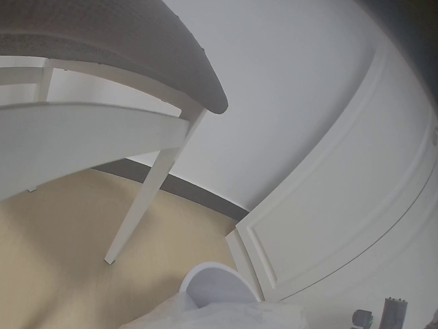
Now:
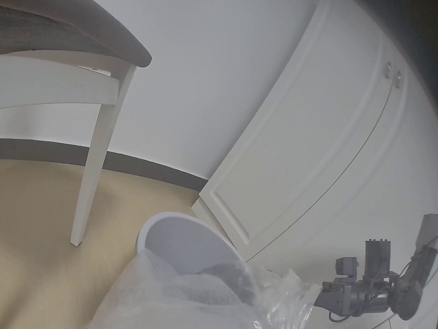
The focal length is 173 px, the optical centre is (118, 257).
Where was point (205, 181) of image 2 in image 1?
[244, 212]
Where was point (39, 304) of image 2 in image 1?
[66, 316]
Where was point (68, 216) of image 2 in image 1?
[105, 231]
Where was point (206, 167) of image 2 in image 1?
[247, 198]
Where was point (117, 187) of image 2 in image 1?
[157, 206]
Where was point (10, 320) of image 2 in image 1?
[37, 326]
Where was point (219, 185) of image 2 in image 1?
[257, 222]
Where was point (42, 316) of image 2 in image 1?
[67, 328]
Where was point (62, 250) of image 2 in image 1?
[96, 265]
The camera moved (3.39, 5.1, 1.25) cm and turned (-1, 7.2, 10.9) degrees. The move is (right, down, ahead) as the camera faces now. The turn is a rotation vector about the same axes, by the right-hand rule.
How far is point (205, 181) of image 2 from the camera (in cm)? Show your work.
Same point in image 1: (244, 212)
Lens distortion: too large to triangulate
Depth ~ 96.2 cm
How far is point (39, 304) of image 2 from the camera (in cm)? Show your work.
Same point in image 1: (66, 316)
Lens distortion: too large to triangulate
Depth ~ 34.8 cm
